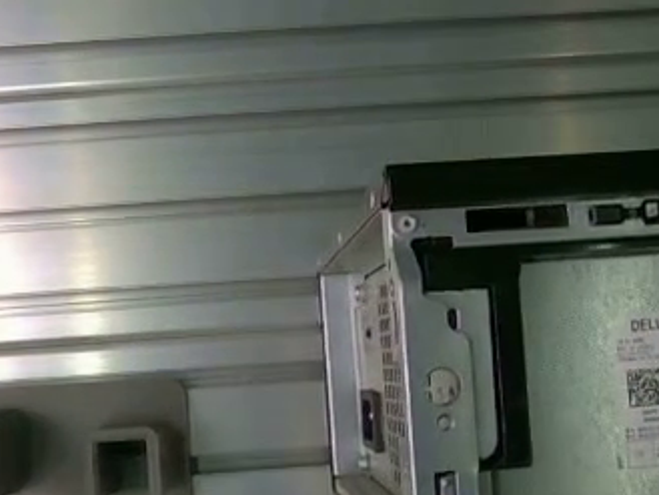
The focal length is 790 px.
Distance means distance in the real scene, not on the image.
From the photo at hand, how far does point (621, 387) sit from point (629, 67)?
235mm

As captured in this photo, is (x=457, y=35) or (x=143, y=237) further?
(x=457, y=35)

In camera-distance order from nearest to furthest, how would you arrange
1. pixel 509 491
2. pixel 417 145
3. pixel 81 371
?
pixel 509 491 → pixel 81 371 → pixel 417 145

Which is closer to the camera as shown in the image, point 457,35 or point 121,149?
point 121,149

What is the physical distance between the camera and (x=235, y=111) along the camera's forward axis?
38.0cm

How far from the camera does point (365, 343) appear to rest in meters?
0.340

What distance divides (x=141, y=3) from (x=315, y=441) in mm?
223

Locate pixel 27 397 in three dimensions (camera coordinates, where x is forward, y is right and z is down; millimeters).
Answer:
(345, -138, 68)

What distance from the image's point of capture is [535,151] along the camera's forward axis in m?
0.395

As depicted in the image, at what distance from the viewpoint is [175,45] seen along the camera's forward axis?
38.1cm

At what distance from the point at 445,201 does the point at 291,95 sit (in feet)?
0.629

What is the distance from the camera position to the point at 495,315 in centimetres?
20.5

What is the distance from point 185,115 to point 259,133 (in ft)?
0.118

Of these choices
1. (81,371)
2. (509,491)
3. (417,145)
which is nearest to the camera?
(509,491)

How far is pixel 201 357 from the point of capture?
361mm

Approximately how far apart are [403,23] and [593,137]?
10.7 centimetres

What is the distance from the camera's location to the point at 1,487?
31.3 cm

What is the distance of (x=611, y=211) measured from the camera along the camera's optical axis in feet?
0.702

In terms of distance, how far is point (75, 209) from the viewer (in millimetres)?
364

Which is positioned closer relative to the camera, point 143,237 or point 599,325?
point 599,325

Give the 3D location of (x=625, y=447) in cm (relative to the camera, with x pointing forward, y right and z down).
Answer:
(21.6, 7.9, 5.4)

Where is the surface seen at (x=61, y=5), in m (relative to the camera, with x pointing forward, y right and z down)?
(0.377, -0.128, -0.115)

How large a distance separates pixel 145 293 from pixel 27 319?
2.21 inches
